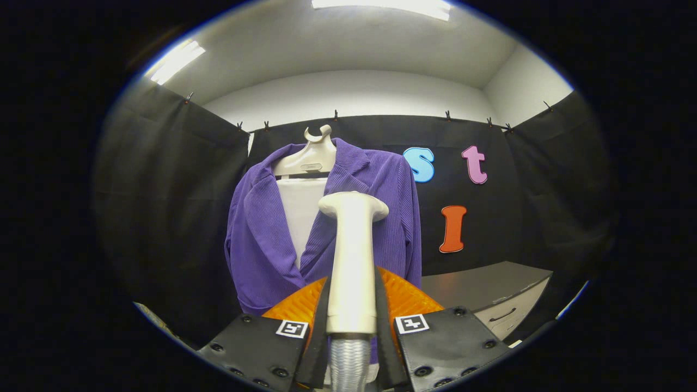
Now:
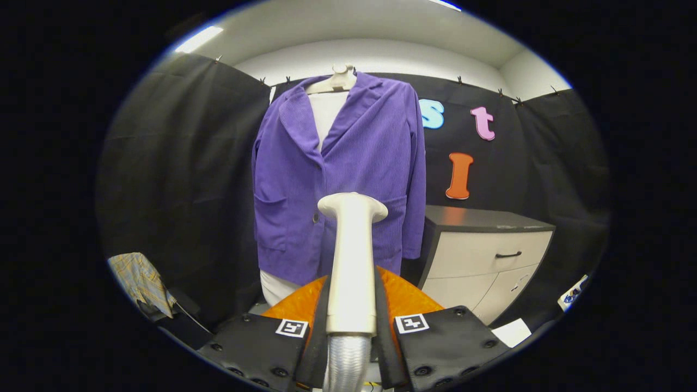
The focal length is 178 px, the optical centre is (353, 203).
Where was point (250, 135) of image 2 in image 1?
[227, 196]
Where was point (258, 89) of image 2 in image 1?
[235, 137]
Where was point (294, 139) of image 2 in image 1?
[266, 254]
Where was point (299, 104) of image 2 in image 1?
[266, 199]
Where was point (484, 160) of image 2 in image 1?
[477, 208]
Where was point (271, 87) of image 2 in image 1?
[249, 133]
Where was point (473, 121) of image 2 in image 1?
[465, 165]
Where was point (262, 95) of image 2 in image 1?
[240, 145]
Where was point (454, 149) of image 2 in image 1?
[446, 202]
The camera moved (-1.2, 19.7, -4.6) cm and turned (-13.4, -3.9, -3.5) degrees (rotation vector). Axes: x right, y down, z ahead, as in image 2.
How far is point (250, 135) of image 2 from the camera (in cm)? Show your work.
In image 1: (227, 196)
Lens distortion: too large to triangulate
Estimated depth ≈ 101.3 cm
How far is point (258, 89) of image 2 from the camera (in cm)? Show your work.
In image 1: (235, 137)
Lens distortion: too large to triangulate
Estimated depth ≈ 100.0 cm
